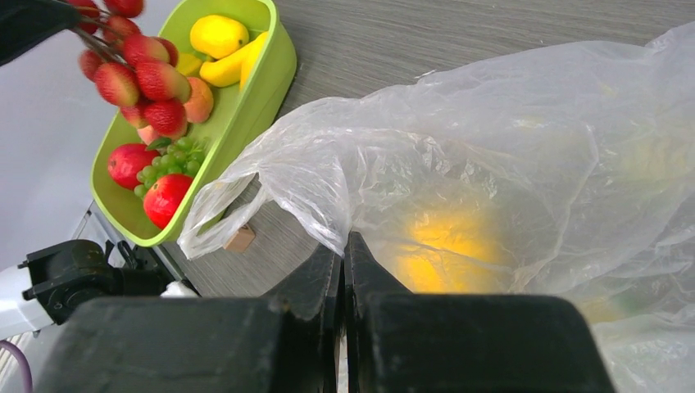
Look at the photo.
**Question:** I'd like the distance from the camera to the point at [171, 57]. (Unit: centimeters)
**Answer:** The camera is 35.9cm from the point at [171, 57].

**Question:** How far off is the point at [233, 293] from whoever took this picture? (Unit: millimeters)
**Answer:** Looks like 439mm.

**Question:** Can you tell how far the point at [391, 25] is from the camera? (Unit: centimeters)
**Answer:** 42.7cm or so.

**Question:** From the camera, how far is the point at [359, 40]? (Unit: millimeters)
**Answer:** Maybe 447mm.

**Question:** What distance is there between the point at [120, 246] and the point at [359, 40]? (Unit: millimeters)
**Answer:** 500mm or so.

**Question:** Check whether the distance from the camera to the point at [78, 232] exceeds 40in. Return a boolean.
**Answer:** False

